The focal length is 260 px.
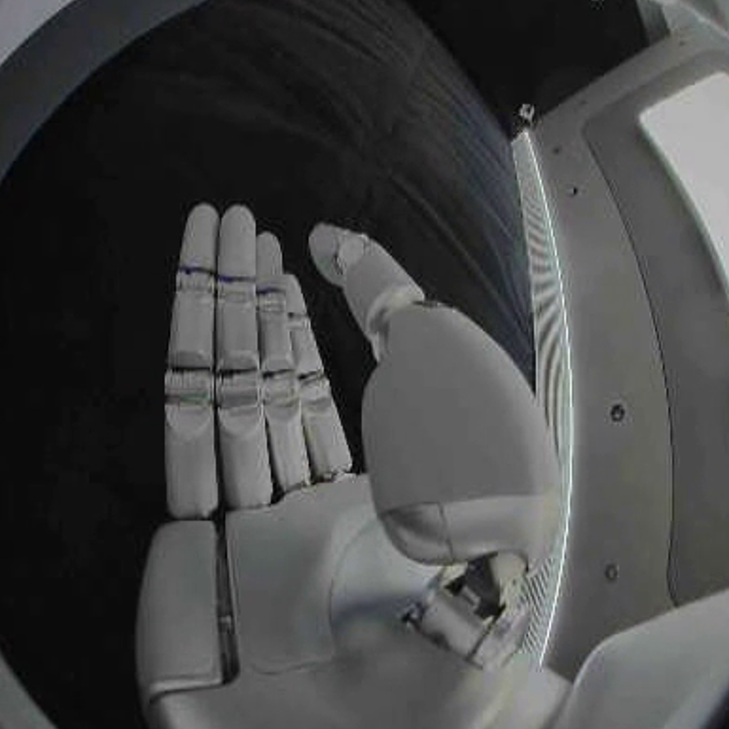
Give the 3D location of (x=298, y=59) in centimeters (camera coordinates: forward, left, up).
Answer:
(55.8, 20.5, 76.8)

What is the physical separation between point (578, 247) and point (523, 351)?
3.558 feet

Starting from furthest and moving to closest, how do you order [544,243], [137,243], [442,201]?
[544,243] > [442,201] > [137,243]

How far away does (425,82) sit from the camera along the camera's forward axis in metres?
1.021

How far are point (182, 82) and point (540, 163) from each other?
313.5cm

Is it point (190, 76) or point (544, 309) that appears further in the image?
point (544, 309)

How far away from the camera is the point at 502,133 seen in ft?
6.215

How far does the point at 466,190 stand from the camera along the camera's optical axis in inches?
46.23

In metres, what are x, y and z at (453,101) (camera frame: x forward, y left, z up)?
(1.224, -0.590, 1.319)

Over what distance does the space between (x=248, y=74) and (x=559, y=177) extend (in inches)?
110.37

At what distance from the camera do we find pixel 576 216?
1702 mm

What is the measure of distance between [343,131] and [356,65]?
33.9 centimetres

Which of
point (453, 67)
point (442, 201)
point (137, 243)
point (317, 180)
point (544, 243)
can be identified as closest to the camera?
point (137, 243)

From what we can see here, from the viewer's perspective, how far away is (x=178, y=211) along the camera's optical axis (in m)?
0.394

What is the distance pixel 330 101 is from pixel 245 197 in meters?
0.435

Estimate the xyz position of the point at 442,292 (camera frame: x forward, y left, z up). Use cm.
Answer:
(94.5, -30.0, 21.7)

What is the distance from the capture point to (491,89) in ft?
5.826

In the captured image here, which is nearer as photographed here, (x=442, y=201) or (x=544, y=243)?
(x=442, y=201)

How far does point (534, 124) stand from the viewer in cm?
210.6

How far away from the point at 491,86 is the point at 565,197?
114.6cm

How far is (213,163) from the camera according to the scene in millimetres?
435

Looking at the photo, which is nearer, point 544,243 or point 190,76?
point 190,76

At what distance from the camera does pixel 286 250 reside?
1.815 feet
